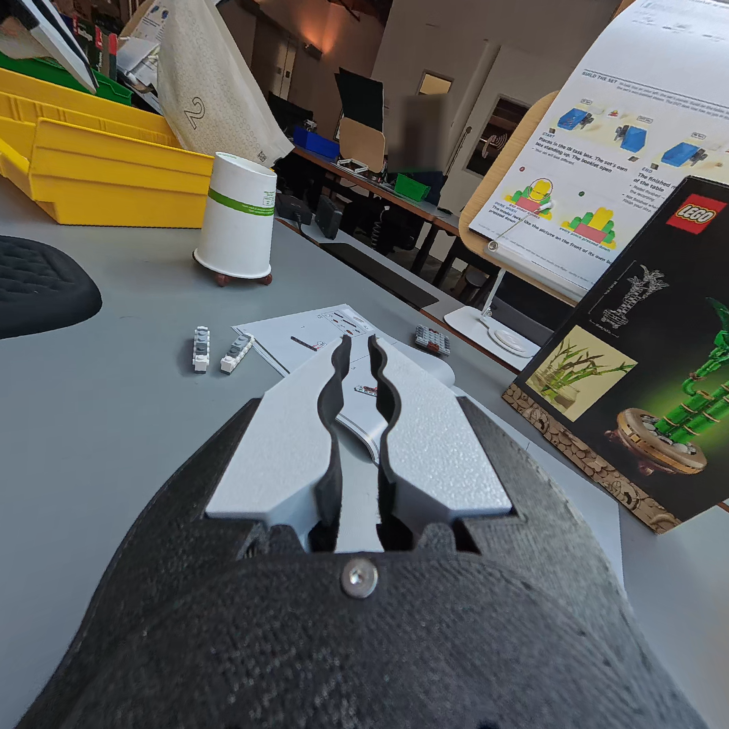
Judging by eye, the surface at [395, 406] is 4 inches from the camera.
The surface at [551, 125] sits 16 inches from the camera.
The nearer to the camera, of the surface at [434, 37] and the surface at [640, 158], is the surface at [640, 158].
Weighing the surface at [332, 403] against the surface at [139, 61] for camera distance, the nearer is the surface at [332, 403].
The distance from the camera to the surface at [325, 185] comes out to 85 inches.
